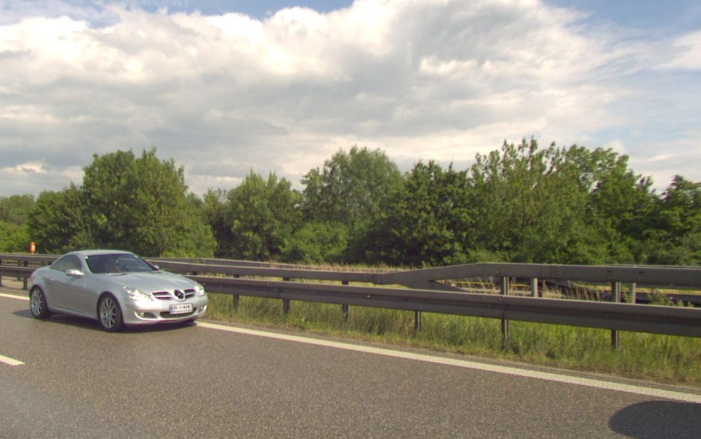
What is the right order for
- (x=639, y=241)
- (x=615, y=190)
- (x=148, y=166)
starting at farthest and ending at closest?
(x=148, y=166) → (x=615, y=190) → (x=639, y=241)

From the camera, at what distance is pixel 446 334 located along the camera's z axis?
9184 millimetres

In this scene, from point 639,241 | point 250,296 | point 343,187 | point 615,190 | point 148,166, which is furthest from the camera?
point 148,166

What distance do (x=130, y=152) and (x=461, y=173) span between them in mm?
41635

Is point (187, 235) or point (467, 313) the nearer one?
point (467, 313)

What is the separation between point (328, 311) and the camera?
10586mm

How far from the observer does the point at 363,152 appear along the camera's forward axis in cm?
4662

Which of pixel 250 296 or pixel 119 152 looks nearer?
pixel 250 296

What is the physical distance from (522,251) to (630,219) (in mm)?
5484

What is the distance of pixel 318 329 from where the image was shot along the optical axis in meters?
10.0

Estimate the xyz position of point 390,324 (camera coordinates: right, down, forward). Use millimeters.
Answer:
(601, 1587, 9888)

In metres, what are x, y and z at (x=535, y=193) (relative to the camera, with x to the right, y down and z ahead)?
(12.08, -1.70, 43.86)

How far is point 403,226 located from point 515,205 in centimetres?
662

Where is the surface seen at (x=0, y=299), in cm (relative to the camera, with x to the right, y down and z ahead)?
(-901, 201, 1484)

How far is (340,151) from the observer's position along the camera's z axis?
156 feet

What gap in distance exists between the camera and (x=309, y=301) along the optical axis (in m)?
10.4

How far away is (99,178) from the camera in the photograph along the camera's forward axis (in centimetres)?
6236

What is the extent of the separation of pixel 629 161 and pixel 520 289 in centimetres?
4075

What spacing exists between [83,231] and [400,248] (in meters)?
38.0

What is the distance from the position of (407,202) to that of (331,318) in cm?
2730

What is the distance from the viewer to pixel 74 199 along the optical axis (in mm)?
62939

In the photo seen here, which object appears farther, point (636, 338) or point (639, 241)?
point (639, 241)

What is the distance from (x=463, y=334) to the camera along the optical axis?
9.09 m
